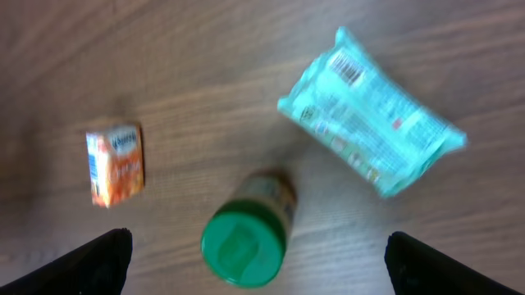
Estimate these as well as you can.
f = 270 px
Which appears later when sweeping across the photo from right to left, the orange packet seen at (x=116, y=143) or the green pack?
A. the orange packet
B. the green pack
A. the orange packet
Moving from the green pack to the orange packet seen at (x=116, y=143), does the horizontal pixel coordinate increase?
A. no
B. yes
A. no
